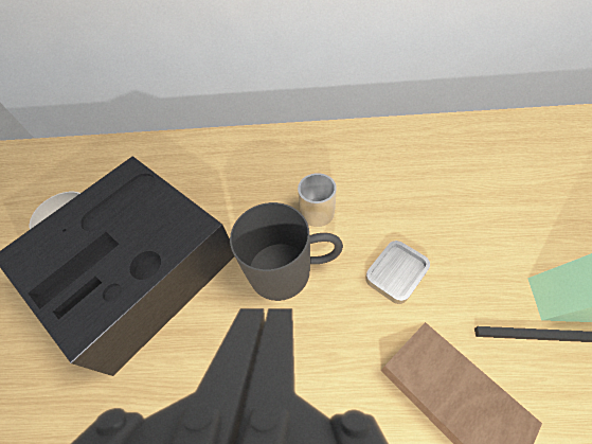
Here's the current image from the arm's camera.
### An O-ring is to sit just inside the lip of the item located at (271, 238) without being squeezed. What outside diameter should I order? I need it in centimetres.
Approximately 8.1 centimetres.

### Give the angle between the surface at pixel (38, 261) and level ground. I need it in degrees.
Approximately 0°.

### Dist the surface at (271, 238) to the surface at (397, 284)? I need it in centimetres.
Approximately 16.6 centimetres.

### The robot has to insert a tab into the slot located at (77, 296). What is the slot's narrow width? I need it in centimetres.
Approximately 1.3 centimetres.

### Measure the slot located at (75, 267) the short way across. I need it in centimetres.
Approximately 2.8 centimetres.

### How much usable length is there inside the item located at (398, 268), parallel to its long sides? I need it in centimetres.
Approximately 6.0 centimetres.

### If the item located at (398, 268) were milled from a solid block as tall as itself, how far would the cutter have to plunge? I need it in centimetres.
Approximately 0.8 centimetres.

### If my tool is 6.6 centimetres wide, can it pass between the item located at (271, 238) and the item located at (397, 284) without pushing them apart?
Nope.

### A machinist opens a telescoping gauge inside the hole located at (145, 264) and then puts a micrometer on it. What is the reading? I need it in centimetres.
Approximately 3.4 centimetres.

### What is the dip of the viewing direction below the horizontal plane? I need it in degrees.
Approximately 56°.

